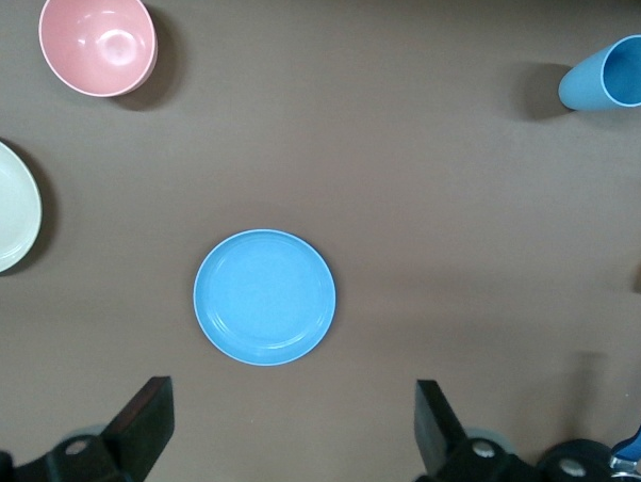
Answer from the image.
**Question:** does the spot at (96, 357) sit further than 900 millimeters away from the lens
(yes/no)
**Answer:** No

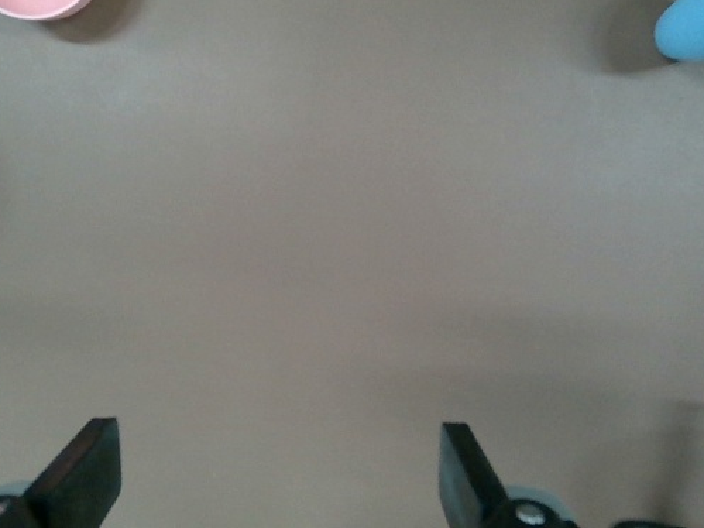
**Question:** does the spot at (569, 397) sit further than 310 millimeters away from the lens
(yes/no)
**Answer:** Yes

